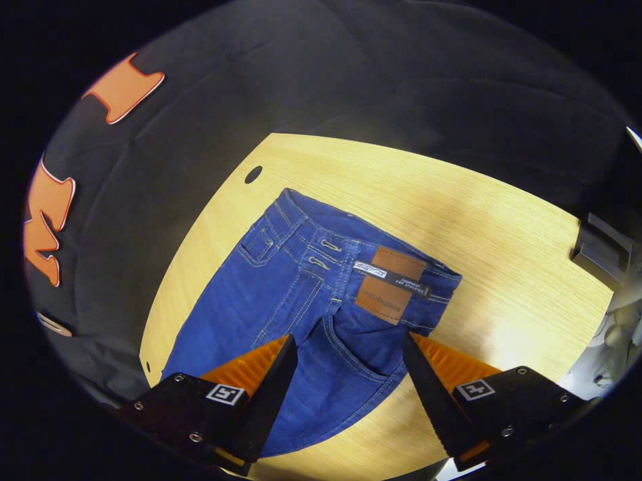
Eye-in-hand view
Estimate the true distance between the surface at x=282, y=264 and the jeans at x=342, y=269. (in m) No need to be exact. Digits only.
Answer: 0.09
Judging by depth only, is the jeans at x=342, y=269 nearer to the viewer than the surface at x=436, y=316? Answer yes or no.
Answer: no
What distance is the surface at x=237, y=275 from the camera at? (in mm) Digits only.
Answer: 316
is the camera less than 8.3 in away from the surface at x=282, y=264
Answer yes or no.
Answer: no
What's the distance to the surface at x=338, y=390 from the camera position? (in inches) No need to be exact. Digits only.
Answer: 6
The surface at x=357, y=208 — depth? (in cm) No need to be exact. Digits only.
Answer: 25
